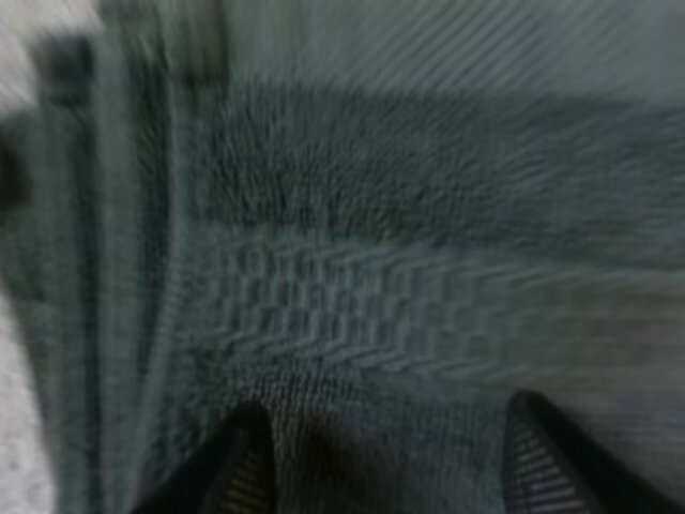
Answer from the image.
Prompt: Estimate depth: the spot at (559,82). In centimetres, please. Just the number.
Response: 12.9

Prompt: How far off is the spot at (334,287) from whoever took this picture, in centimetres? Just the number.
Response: 10.7

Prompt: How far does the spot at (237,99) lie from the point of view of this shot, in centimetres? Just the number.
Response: 11.3

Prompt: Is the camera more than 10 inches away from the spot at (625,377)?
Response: nope

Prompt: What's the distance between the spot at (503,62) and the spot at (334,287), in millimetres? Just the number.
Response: 59

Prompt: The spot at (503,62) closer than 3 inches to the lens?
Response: nope

